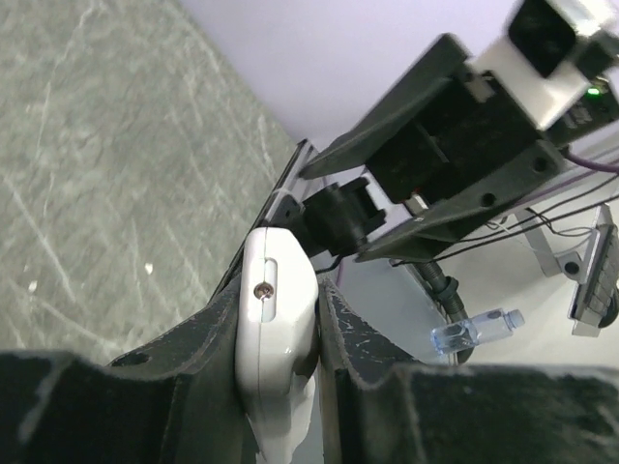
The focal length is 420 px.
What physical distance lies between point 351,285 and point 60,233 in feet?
1.518

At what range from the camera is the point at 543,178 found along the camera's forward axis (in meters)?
0.227

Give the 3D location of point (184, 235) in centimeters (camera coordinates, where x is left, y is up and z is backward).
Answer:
(13.9, -0.4, -46.1)

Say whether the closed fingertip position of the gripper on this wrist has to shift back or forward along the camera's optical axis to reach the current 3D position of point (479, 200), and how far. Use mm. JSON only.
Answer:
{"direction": "forward", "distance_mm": 86}

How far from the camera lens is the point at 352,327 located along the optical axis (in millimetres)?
96

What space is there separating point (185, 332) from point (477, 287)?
112.4 cm

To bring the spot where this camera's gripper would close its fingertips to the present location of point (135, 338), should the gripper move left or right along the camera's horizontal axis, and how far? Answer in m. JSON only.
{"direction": "left", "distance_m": 0.145}

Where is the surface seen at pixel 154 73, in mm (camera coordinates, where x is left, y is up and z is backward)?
(202, 205, -539)

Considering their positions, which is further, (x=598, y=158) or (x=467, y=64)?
(x=598, y=158)

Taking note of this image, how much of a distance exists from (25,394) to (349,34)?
0.730m

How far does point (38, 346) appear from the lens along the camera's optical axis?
302mm

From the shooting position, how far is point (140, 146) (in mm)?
467

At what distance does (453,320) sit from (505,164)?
833 millimetres

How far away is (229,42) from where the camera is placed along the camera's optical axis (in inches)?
28.35

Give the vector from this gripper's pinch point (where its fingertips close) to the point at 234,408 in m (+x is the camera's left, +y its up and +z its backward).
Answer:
(0.011, -0.026, 0.046)

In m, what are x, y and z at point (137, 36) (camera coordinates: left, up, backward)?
(0.226, 0.258, -0.544)

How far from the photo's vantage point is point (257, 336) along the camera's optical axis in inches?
3.92

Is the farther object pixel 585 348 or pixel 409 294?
pixel 585 348

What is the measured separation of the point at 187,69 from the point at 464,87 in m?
0.465

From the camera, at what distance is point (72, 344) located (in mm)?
322

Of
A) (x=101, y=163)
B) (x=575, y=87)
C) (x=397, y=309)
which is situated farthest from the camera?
(x=397, y=309)

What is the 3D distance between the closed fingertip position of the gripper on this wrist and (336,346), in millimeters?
65

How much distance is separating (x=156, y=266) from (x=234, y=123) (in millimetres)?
303

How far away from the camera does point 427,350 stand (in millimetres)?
839

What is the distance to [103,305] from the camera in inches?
13.94

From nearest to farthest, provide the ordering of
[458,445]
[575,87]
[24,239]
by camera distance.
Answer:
[458,445]
[575,87]
[24,239]

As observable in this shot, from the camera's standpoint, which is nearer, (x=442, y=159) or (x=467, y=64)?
(x=467, y=64)
